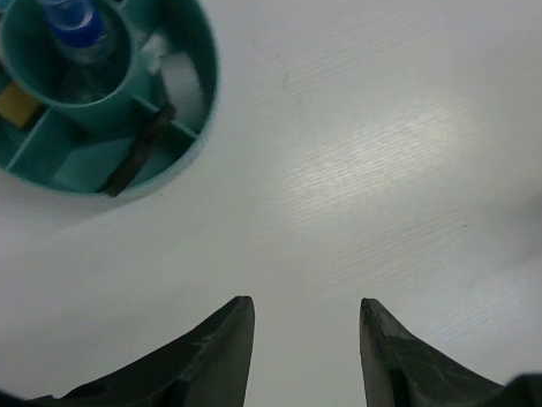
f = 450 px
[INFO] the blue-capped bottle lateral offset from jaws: left: 11 centimeters
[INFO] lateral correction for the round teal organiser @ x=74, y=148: left
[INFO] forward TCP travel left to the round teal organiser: 17 centimeters
